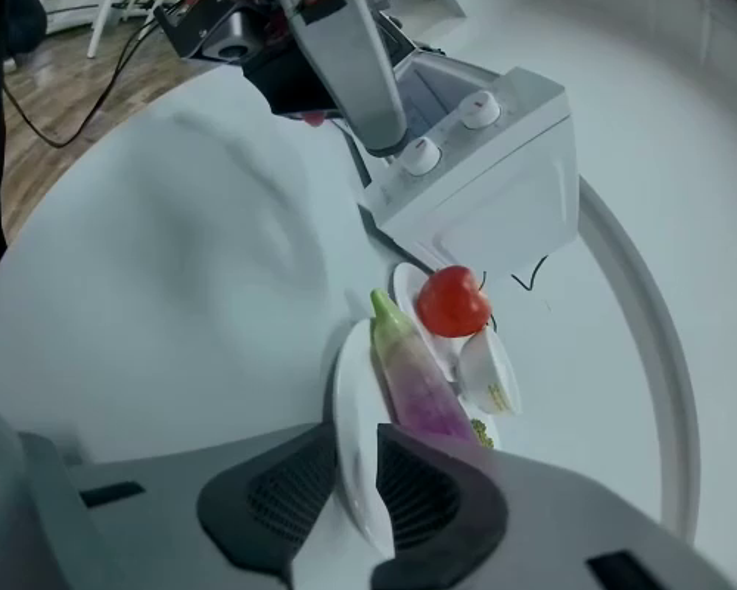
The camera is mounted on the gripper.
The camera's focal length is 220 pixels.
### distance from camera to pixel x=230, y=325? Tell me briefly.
It's about 9.9 cm away.

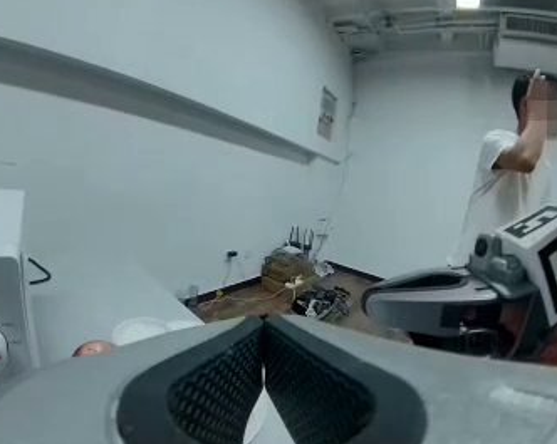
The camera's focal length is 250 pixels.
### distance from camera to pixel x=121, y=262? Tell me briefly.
It's about 73.7 cm away.

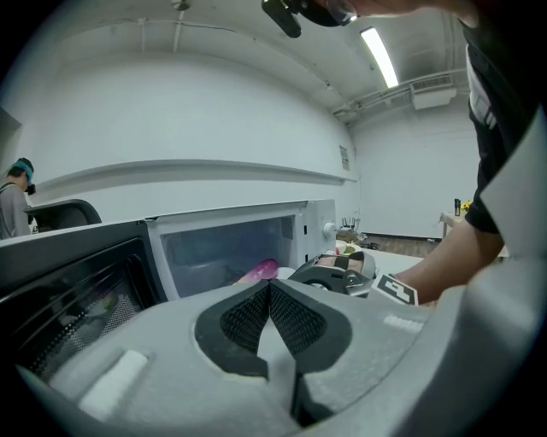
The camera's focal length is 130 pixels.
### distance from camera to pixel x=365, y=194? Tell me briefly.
It's about 285.5 cm away.

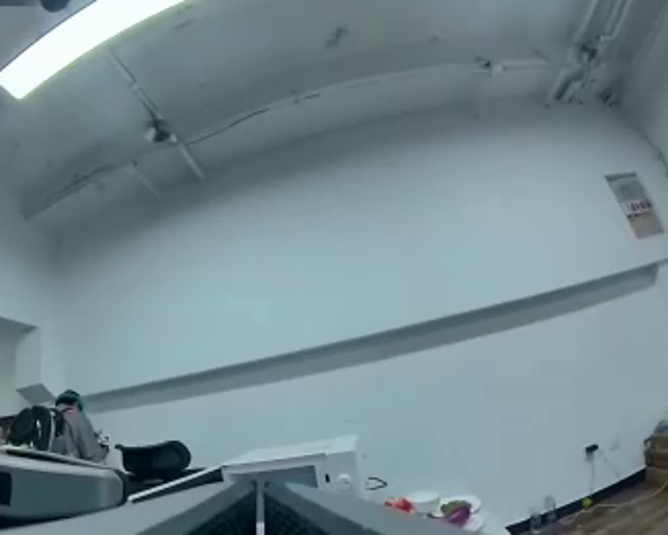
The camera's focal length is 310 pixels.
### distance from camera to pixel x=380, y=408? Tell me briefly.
It's about 182.9 cm away.

